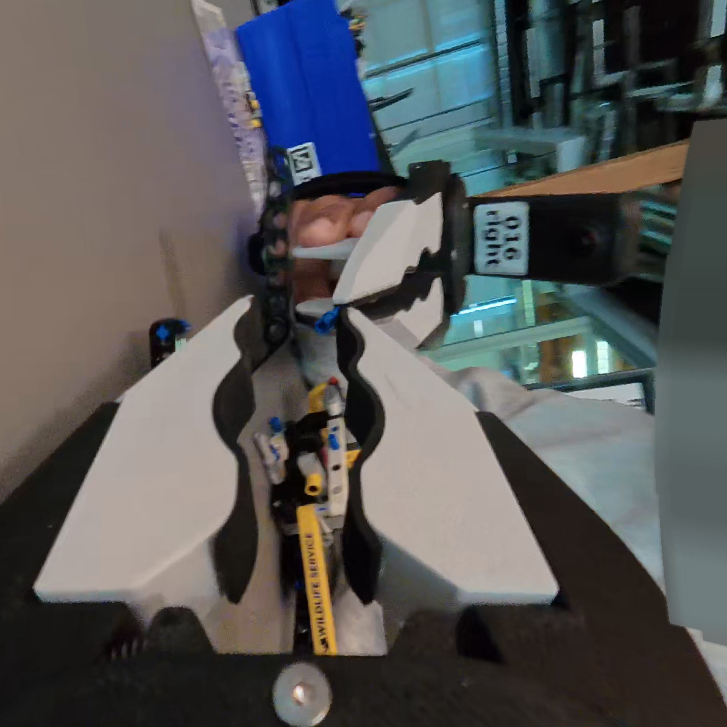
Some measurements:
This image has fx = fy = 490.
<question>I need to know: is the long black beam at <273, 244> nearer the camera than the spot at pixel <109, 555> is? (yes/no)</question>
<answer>No.</answer>
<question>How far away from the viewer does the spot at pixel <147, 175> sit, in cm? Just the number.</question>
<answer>18.4</answer>
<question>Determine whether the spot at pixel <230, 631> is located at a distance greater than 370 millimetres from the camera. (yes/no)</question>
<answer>No.</answer>
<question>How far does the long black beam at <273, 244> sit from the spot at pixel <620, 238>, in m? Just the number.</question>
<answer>0.171</answer>
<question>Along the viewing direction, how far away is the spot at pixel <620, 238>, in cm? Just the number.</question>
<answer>24.9</answer>
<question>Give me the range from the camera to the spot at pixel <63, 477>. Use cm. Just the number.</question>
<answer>7.4</answer>
